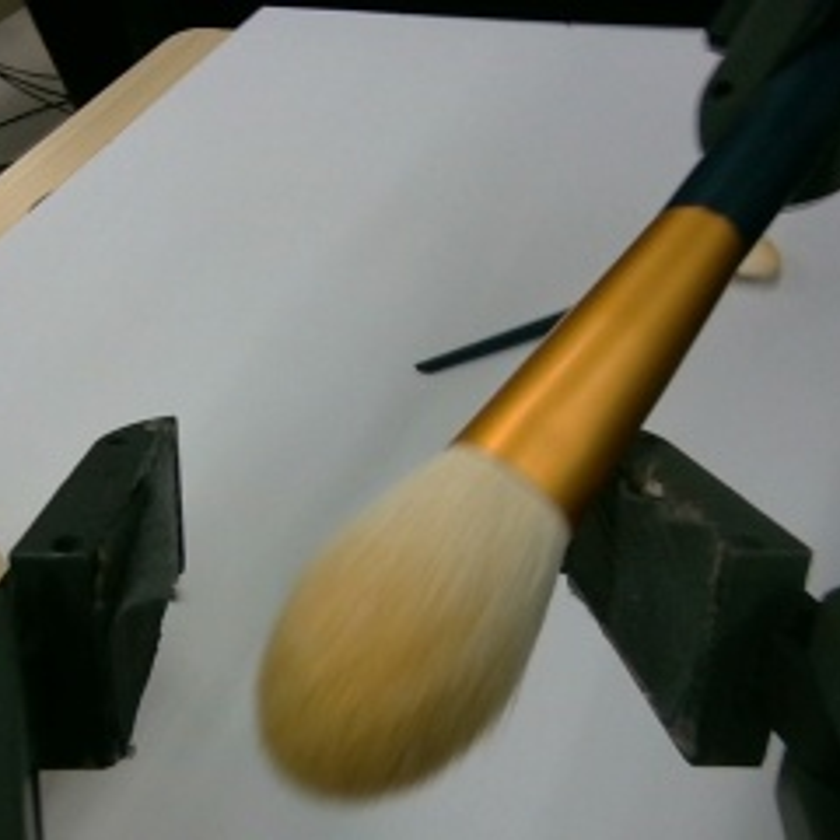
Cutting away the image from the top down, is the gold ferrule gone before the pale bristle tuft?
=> Yes.
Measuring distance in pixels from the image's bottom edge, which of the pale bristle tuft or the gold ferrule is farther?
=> The gold ferrule.
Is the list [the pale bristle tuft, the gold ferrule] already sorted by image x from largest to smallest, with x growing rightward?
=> No.
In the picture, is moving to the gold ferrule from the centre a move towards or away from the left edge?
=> Away from.
